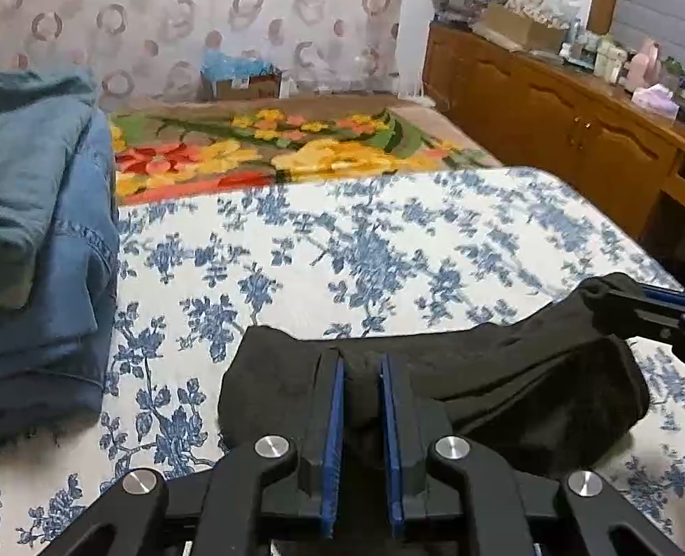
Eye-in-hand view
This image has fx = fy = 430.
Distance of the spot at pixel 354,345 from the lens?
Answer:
26.0 centimeters.
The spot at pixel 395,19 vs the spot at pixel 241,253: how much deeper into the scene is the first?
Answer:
150.2 centimeters.
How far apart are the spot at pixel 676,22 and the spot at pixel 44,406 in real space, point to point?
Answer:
203.9 centimeters.
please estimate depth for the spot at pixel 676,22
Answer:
109.6 centimeters.
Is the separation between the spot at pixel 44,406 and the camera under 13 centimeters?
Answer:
No.
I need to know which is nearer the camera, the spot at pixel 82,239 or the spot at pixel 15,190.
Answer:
The spot at pixel 15,190.
